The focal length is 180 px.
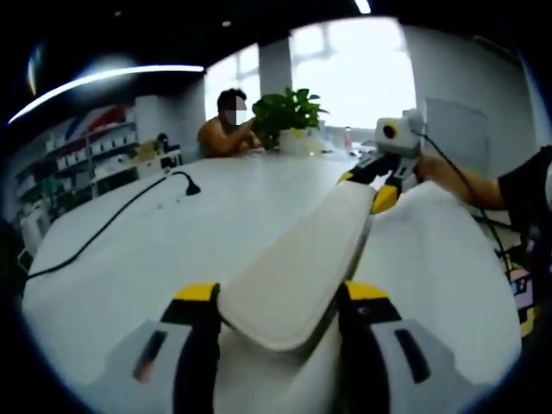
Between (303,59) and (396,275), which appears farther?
(303,59)

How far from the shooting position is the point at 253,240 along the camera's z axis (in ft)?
0.694

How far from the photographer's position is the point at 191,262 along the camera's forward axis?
0.172m

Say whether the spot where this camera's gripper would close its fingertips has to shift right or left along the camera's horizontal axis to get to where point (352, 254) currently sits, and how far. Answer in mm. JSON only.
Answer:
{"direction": "right", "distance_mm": 57}

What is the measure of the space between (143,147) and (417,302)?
2.997 metres

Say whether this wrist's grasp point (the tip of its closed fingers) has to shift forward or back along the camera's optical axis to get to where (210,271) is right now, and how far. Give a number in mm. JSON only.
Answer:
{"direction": "forward", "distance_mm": 37}

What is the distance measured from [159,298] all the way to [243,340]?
90 millimetres

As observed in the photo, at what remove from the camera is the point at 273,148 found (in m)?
1.155

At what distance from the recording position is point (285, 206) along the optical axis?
0.980 ft

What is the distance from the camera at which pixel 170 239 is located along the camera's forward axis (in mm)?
214

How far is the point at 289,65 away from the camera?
7.067 ft

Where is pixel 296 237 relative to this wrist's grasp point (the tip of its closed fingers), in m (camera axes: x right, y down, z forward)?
(0.015, -0.024, 0.020)

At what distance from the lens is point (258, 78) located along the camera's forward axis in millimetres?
2524

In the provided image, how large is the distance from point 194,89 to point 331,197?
4.790 meters

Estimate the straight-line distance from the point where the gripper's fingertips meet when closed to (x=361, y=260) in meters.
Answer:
0.094

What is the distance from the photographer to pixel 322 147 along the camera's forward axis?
35.31 inches

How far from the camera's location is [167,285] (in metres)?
0.137

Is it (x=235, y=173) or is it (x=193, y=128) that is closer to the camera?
(x=235, y=173)

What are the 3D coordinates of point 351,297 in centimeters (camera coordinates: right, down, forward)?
(3.9, 5.1, 8.5)

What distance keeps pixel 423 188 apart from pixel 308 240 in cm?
40.7

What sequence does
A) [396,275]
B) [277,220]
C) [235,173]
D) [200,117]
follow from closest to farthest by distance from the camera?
[396,275] → [277,220] → [235,173] → [200,117]

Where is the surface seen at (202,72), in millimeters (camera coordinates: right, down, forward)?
(-1851, -3109, 3088)

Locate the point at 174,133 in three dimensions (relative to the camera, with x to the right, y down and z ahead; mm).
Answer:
(-2846, -1905, 3949)

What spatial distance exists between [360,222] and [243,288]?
13.1 centimetres

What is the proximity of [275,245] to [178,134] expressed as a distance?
203.65 inches

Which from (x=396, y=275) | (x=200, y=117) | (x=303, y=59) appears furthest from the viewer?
(x=200, y=117)
